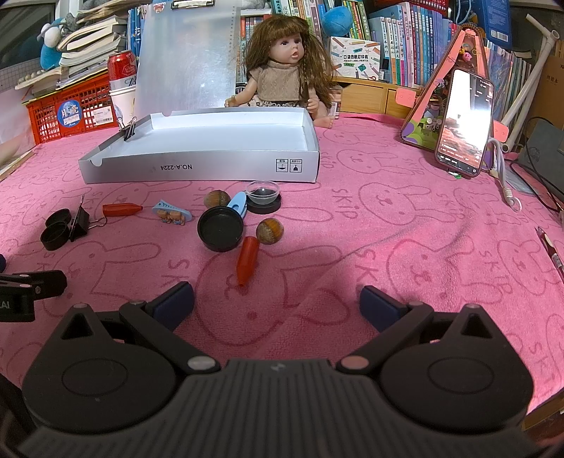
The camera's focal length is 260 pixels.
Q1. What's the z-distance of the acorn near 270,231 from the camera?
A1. Approximately 19.2 cm.

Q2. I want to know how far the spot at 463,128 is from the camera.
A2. Approximately 30.3 cm.

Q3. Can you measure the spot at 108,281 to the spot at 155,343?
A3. Approximately 13.2 cm.

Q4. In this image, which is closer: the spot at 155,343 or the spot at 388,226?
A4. The spot at 155,343.

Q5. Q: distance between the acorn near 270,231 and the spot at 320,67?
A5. Approximately 41.2 cm.

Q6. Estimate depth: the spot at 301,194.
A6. Approximately 25.9 cm.

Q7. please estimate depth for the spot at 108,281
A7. Approximately 15.9 cm.

